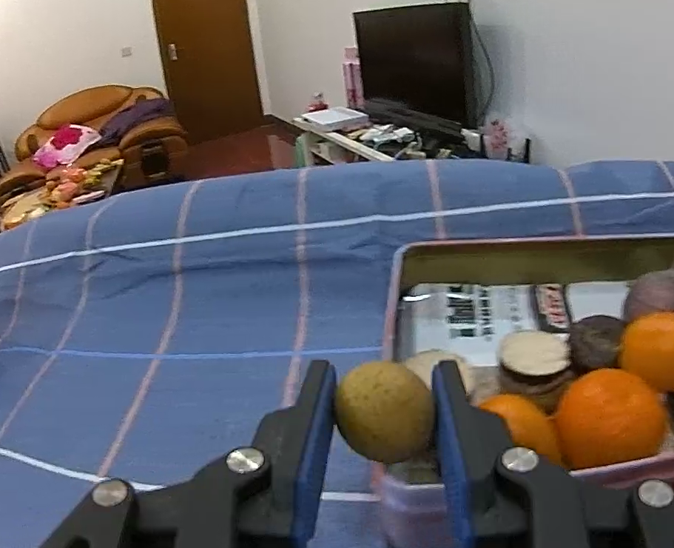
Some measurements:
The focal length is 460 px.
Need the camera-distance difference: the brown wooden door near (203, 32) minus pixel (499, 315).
Approx. 3.433 m.
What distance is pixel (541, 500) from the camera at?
Approx. 0.064 m.
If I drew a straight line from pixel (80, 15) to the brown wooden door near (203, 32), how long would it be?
Approx. 1.221 m.
